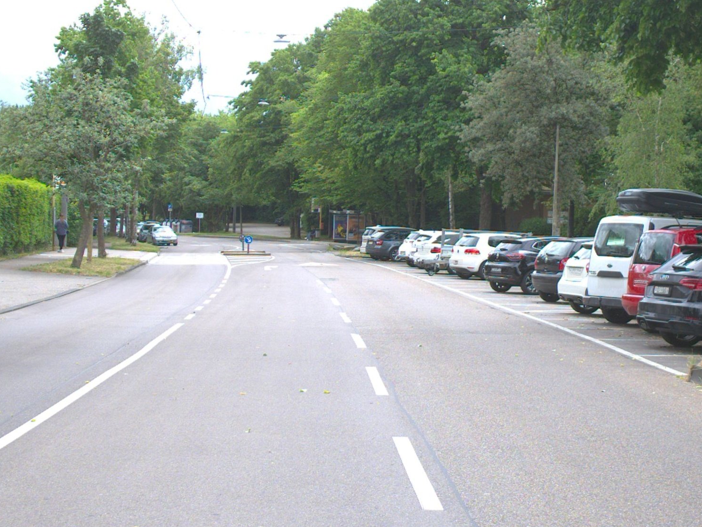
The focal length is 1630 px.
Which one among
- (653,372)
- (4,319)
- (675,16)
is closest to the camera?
(653,372)

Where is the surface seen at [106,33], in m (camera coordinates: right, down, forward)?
(-8.14, -7.60, 54.18)

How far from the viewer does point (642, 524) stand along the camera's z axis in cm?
837

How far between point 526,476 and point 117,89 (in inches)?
1668

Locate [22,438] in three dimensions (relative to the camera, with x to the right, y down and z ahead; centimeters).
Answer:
(-235, 124, 1163)

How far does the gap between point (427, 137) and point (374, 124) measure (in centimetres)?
290

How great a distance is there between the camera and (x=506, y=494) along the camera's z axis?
30.2ft

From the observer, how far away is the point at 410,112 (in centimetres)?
7197

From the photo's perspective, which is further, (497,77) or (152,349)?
(497,77)

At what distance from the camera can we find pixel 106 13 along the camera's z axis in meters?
54.0

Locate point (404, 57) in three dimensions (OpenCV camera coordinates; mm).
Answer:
(2421, -9236, 73288)

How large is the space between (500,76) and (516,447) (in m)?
60.2

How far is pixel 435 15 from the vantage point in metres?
70.7

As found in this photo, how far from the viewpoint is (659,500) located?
9161mm

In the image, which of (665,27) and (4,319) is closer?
(665,27)

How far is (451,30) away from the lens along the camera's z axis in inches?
2767

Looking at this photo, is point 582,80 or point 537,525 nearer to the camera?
point 537,525

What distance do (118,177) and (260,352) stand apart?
30373 mm

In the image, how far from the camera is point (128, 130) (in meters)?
49.8

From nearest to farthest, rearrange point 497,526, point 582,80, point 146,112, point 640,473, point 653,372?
point 497,526, point 640,473, point 653,372, point 146,112, point 582,80

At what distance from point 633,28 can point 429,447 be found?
1318 centimetres

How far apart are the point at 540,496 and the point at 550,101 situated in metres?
50.4

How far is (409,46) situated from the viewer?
73.1 metres
